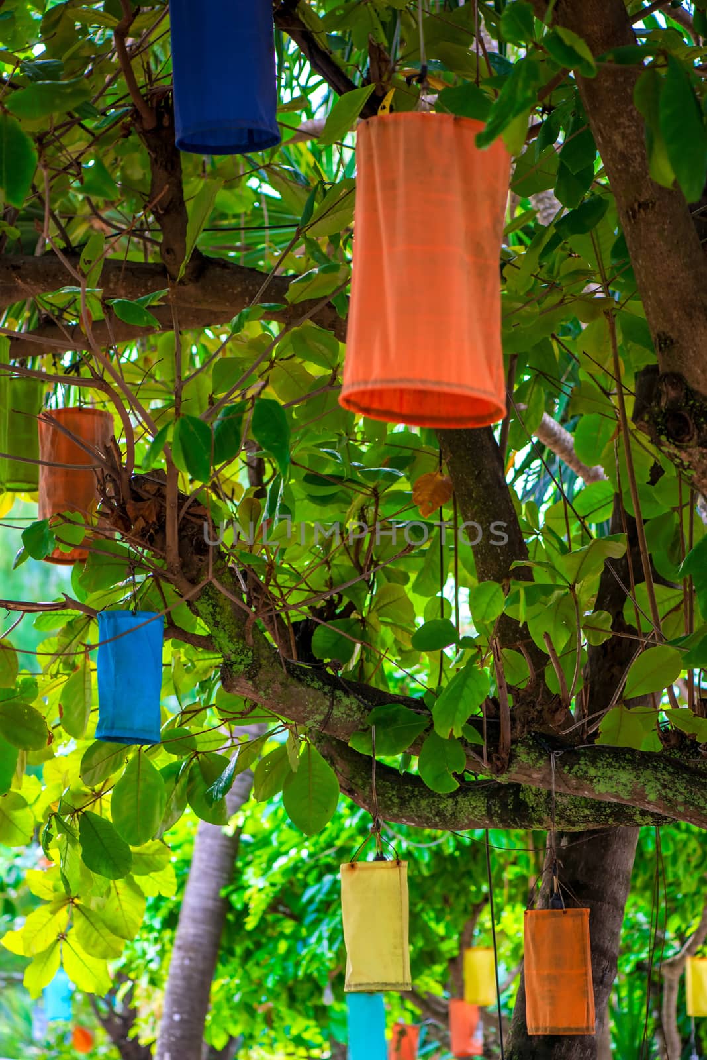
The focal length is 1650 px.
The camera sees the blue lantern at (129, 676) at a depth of 445 cm.
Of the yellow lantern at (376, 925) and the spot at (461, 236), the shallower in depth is the spot at (461, 236).
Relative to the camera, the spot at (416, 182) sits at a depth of 321 cm.
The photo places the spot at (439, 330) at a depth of 315 cm.
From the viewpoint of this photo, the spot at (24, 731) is 453 cm away.
